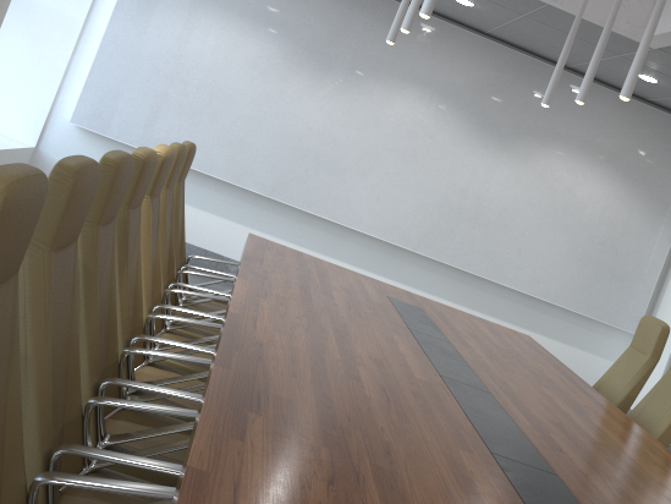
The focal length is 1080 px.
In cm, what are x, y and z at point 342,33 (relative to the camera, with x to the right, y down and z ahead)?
(8, -234, 1155)

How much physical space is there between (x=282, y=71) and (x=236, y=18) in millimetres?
731

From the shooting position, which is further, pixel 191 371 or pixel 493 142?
pixel 493 142

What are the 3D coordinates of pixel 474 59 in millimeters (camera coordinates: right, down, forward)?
(1517, -2102, 11660)

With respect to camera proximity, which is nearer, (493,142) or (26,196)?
(26,196)

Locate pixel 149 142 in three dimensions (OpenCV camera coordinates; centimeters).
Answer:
(-194, -116, 1159)

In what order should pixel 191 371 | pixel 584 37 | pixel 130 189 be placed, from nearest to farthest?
pixel 130 189
pixel 191 371
pixel 584 37

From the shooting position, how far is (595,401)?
611 centimetres

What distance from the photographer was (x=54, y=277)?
10.4ft

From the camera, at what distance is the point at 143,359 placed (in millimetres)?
5208

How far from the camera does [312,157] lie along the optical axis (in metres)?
11.7

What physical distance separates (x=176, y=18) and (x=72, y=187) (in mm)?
8719

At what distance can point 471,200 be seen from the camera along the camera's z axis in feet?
38.8

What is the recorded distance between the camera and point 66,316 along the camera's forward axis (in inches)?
134

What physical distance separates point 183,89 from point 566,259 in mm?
4559

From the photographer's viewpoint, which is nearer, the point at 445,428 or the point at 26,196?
the point at 26,196

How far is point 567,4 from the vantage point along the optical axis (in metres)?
8.67

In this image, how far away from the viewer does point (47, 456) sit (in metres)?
3.10

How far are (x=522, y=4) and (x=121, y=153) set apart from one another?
6.14 meters

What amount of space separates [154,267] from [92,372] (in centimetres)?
204

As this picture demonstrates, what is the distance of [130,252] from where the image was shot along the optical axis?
482 cm

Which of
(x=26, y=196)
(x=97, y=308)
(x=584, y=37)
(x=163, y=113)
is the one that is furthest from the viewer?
(x=163, y=113)

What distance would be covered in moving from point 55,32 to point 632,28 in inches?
240
